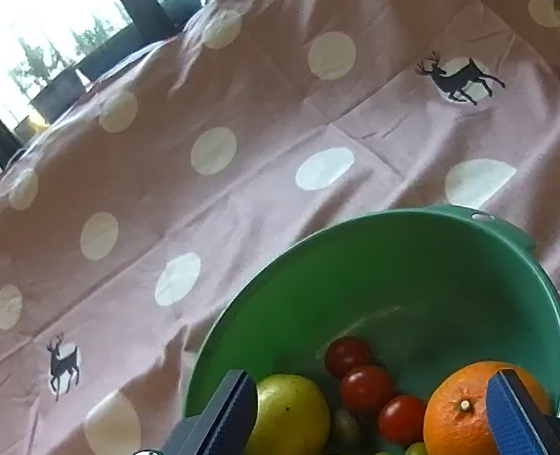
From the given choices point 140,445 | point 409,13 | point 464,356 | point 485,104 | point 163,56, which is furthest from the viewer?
point 163,56

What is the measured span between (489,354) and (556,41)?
42.1 centimetres

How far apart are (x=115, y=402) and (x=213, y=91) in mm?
427

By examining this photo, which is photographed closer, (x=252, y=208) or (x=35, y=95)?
(x=252, y=208)

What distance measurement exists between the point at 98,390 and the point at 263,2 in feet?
1.819

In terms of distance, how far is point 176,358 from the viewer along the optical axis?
0.333 metres

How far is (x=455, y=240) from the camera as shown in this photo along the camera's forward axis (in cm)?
21.6

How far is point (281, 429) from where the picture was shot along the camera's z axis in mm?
215

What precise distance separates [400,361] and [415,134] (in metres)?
0.265

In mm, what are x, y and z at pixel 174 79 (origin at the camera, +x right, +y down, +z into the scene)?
(-167, -223, 611)

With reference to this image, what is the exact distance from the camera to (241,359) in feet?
0.857

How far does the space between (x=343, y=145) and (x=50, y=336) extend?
459 millimetres

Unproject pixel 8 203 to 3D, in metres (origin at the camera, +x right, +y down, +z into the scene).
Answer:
(-0.456, -0.050, 0.605)

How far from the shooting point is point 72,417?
0.395 m

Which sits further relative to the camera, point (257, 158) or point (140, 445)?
point (257, 158)

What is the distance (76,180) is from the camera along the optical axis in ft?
1.957

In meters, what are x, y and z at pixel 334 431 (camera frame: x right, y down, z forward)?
(0.029, 0.121, 0.232)

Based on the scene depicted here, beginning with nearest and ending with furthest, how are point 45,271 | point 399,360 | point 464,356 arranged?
point 464,356 < point 399,360 < point 45,271

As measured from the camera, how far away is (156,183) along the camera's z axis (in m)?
0.575

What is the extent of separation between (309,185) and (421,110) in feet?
0.517

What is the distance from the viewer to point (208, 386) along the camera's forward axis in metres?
0.240

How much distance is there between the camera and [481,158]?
352 millimetres

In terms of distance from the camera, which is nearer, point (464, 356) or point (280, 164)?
point (464, 356)
